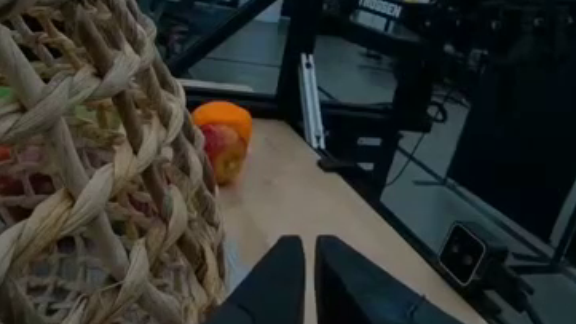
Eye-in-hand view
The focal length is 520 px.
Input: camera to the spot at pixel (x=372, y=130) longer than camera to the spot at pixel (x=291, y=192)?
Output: Yes.
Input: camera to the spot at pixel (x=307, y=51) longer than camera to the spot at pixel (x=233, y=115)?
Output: Yes.
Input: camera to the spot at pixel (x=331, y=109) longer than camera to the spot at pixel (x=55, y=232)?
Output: Yes.
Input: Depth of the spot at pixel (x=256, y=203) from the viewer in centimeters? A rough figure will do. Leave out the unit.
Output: 53
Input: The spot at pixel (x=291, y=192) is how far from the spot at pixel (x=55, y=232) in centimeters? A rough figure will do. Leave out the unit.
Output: 48
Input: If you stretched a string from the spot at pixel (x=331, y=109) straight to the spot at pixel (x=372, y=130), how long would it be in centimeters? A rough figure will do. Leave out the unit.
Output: 8
